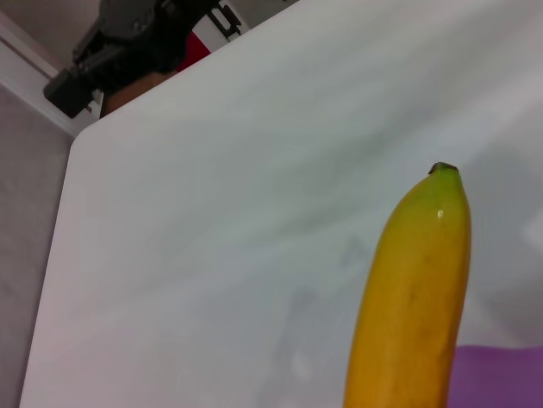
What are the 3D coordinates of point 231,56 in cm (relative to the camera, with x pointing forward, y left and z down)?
(59.2, 4.5, -16.6)

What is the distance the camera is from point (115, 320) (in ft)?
1.626

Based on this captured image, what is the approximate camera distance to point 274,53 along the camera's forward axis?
54.8cm

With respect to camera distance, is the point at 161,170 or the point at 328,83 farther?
the point at 161,170

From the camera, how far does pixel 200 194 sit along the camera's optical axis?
0.513m

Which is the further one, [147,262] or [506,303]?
[147,262]

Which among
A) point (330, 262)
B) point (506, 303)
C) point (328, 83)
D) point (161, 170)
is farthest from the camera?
point (161, 170)

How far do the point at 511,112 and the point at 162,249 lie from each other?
1.058ft

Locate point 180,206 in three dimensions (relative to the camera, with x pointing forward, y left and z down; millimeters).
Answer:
(522, 91, 3)

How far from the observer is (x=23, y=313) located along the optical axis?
56.4 centimetres

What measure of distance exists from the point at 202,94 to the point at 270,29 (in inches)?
4.00

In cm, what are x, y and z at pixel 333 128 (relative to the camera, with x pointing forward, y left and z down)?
(45.1, -5.4, -6.5)

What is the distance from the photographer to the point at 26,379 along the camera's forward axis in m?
0.523

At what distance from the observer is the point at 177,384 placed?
0.418 metres

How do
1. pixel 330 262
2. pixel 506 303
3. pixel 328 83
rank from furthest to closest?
pixel 328 83, pixel 330 262, pixel 506 303

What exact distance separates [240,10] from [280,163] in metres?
0.925

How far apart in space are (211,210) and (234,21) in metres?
0.864

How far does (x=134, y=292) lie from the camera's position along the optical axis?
19.66 inches

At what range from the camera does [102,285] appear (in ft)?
1.748

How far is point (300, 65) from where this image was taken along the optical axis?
1.692ft

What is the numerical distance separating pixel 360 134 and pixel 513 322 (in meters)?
0.193

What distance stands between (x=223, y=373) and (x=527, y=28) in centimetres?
33.5
